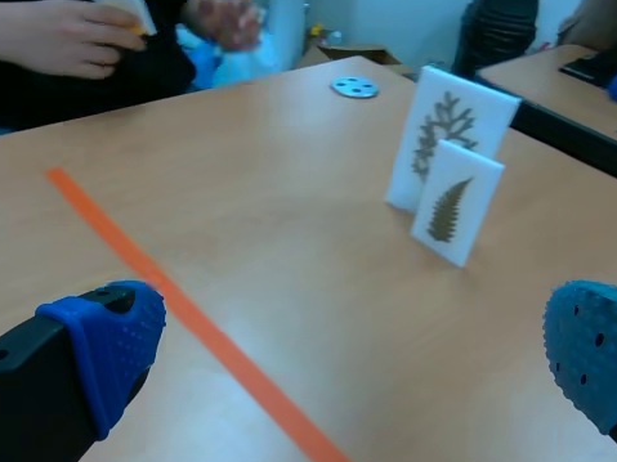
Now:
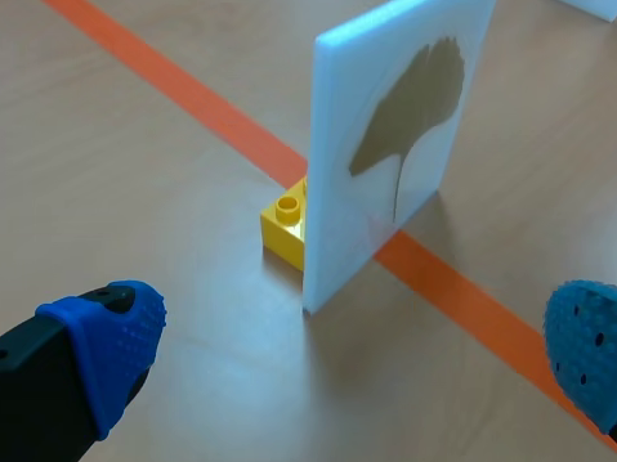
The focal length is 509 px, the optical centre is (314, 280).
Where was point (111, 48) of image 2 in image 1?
[139, 264]
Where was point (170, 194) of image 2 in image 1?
[166, 370]
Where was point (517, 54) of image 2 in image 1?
[395, 286]
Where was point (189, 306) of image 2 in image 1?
[170, 442]
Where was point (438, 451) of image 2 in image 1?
out of view
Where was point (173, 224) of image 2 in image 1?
[165, 389]
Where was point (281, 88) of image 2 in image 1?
[242, 301]
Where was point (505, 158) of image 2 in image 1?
[372, 360]
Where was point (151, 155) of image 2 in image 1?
hidden
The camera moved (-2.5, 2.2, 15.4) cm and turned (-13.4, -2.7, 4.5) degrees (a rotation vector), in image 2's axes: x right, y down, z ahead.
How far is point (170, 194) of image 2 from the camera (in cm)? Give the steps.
Match in image 1: (166, 370)
Lens distortion: small
Corrected for the turn = (166, 370) rotated by (13.4, 2.7, -4.5) degrees = (197, 260)
Shift in y = 260 - 194 = 66 px
Pixels from centre = 260 - 280 = -20 px
Depth = (focal length · move down - pixels from centre · move ahead) / shift = (509 · 2.2 - (-20) · 15.4) / 66 = (1119.8 - (-308)) / 66 = 1427.8 / 66 = 21.6 cm
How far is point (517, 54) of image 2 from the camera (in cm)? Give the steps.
Match in image 1: (395, 286)
Lens distortion: small
Corrected for the turn = (395, 286) rotated by (13.4, 2.7, -4.5) degrees = (418, 157)
Shift in y = 157 - 54 = 103 px
Pixels from centre = 157 - 280 = -123 px
Depth = (focal length · move down - pixels from centre · move ahead) / shift = (509 · 2.2 - (-123) · 15.4) / 103 = (1119.8 - (-1894.2)) / 103 = 3014 / 103 = 29.3 cm
